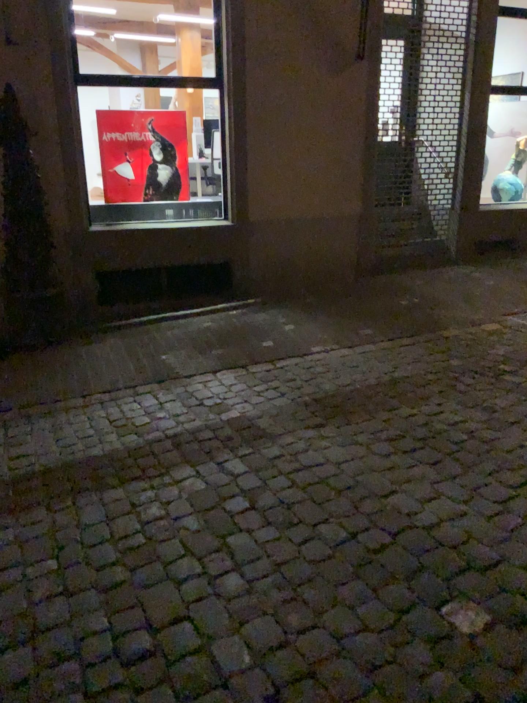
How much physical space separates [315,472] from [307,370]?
157 centimetres

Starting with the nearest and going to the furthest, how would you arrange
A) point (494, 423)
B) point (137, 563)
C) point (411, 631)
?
point (411, 631) → point (137, 563) → point (494, 423)

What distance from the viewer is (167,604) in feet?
6.68

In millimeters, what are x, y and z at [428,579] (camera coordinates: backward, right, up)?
(-2049, 583, -829)

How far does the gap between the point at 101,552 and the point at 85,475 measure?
0.76 m

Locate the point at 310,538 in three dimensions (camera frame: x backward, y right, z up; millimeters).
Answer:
(-2355, 193, -786)

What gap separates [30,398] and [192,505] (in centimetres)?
212

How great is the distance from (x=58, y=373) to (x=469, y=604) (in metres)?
3.67

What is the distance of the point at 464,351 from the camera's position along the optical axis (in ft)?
14.7

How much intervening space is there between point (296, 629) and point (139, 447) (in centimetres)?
172

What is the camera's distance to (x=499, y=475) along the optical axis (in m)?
2.67

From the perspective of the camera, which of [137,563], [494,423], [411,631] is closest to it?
[411,631]

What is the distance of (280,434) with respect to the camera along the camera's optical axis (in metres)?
3.37

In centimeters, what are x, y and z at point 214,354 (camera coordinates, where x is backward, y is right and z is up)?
(-490, -41, -9)

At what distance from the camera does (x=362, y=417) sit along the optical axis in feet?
11.5

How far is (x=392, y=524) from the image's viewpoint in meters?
2.39

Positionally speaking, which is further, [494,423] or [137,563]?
[494,423]

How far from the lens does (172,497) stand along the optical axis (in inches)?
109

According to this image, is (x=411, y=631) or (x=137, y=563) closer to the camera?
(x=411, y=631)

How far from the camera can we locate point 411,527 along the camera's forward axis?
236 cm

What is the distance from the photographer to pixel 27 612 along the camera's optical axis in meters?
2.07

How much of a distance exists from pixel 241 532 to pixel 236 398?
5.24 ft
